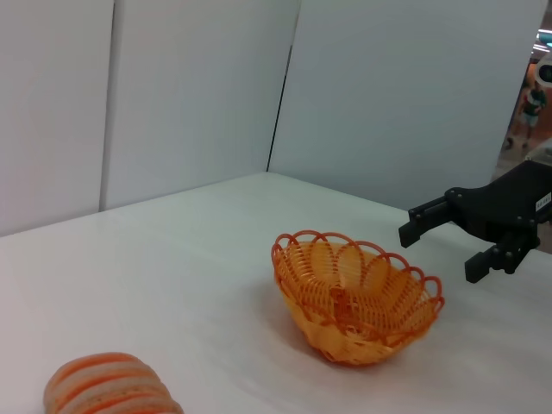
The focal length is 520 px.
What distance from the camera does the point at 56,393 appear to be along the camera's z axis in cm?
25.9

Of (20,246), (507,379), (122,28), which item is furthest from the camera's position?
(122,28)

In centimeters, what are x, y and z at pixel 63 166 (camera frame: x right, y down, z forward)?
(-20.4, -4.3, 52.3)

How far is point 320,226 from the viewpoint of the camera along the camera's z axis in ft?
2.237

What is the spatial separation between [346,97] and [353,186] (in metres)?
0.148

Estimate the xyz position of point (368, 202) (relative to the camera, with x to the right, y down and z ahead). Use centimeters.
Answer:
(16.0, -1.2, 85.5)

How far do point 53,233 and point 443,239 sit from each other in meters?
0.500

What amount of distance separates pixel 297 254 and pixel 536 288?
0.328m

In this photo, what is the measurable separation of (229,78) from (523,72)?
0.420m

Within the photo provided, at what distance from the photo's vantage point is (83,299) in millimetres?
403

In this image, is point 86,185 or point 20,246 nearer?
point 20,246

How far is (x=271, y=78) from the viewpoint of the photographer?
0.839 meters

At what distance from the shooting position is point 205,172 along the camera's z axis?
29.82 inches

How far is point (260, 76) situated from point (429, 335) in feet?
1.634

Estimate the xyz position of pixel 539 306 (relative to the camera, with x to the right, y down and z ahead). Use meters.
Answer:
(0.283, 0.102, 0.559)

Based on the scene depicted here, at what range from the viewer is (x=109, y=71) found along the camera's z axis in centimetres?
53.7

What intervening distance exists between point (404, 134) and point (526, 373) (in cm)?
48.6

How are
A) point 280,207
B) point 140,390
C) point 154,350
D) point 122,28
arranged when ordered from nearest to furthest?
1. point 140,390
2. point 154,350
3. point 122,28
4. point 280,207

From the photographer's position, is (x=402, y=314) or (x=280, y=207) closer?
(x=402, y=314)

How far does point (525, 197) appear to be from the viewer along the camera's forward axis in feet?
1.544

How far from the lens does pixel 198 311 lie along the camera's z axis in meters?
0.417

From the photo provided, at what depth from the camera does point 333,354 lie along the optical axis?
0.369m

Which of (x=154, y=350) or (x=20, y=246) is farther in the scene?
(x=20, y=246)
